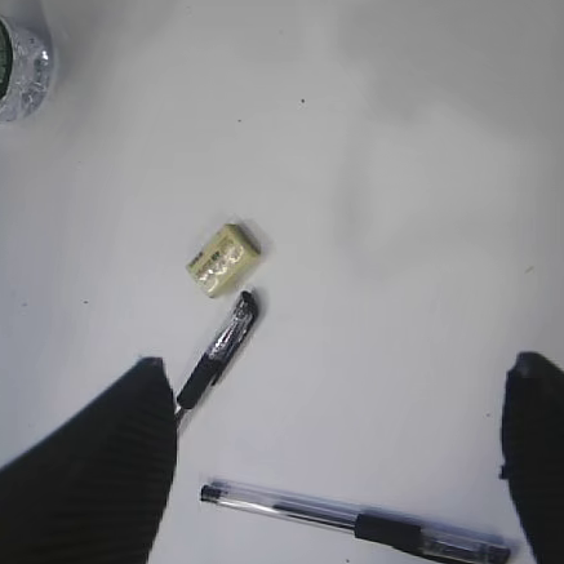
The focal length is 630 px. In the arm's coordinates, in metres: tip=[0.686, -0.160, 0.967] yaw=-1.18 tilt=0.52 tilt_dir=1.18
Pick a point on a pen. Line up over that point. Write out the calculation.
Pen: at (465, 549)
Spot straight below the gripper: (474, 272)
Error right in the image ≈ -0.002 m
Error up in the image ≈ -0.120 m
Image right, in the arm's axes = (cos(yaw), sin(yaw)) = (cos(-1.18), sin(-1.18)) = (0.381, -0.925)
Image up, in the arm's axes = (-sin(yaw), cos(yaw)) = (0.925, 0.381)
Move = error right × image right + error up × image up = -0.002 × (0.381, -0.925) + (-0.120) × (0.925, 0.381) = (-0.112, -0.044) m
New position = tip + move = (0.686, -0.160) + (-0.112, -0.044) = (0.574, -0.204) m
Length of the move = √((-0.112)² + (-0.044)²) = 0.120 m
Lined up before moving (within 0.02 m)? 0.120 ≥ 0.02, so no
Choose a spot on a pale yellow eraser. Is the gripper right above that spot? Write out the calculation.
Pale yellow eraser: at (227, 257)
Spot straight below the gripper: (474, 272)
Error right in the image ≈ -0.119 m
Error up in the image ≈ 0.003 m
Image right, in the arm's axes = (cos(yaw), sin(yaw)) = (cos(-1.18), sin(-1.18)) = (0.381, -0.925)
Image up, in the arm's axes = (-sin(yaw), cos(yaw)) = (0.925, 0.381)
Move = error right × image right + error up × image up = -0.119 × (0.381, -0.925) + 0.003 × (0.925, 0.381) = (-0.043, 0.111) m
New position = tip + move = (0.686, -0.160) + (-0.043, 0.111) = (0.643, -0.049) m
Length of the move = √((-0.043)² + 0.111²) = 0.119 m
Lined up (within 0.02 m)? 0.119 ≥ 0.02, so no
